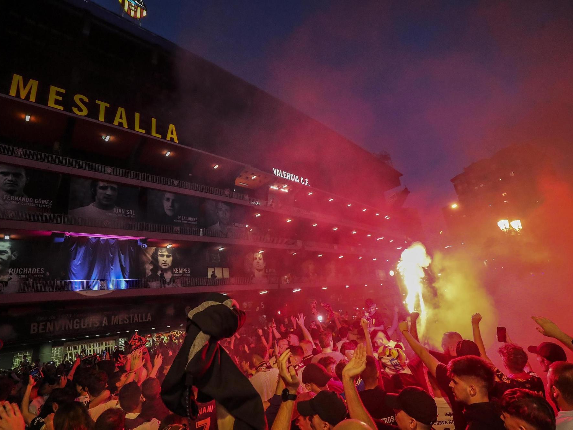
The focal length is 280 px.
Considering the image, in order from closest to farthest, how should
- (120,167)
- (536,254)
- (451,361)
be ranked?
(451,361) < (536,254) < (120,167)

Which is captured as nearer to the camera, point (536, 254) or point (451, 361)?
point (451, 361)

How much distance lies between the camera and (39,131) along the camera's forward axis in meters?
15.2

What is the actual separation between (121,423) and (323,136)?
1361 inches

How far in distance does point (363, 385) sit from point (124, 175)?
17.7 meters

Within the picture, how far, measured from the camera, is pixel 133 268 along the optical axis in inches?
631

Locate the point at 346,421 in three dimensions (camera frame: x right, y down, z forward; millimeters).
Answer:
(383, 1314, 1797)

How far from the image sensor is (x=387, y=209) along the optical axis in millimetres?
39374

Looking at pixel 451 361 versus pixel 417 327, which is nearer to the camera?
pixel 451 361

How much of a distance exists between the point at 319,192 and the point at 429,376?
25.0 metres

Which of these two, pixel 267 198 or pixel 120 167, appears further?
pixel 267 198

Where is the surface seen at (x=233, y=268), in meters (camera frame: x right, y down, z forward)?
(-3.76, 3.84, 20.67)

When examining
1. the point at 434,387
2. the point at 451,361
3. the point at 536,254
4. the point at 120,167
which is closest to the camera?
the point at 451,361

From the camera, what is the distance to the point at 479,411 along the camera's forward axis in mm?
2154

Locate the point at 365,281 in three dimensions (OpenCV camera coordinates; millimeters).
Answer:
(8631, 7180, 30545)

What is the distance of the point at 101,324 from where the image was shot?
14.6 meters

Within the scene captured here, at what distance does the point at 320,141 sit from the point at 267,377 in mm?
32801

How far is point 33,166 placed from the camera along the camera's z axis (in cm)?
1390

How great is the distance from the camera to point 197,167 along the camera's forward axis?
20.6 metres

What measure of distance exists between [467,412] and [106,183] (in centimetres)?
1814

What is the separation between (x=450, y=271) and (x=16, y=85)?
23820 mm

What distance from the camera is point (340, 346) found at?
572 centimetres

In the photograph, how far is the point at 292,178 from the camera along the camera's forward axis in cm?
2540
